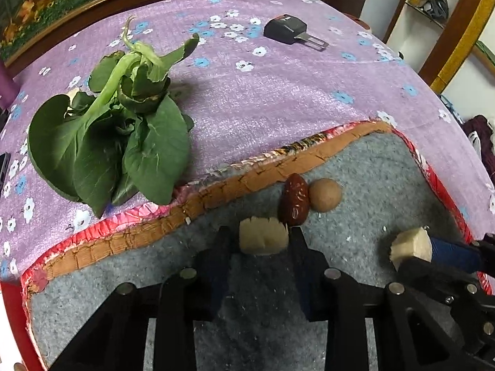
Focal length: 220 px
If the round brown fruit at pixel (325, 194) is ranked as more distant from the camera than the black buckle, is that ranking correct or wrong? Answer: wrong
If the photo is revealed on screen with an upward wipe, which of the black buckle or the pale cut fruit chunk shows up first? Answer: the pale cut fruit chunk
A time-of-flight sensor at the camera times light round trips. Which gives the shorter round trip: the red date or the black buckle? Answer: the red date
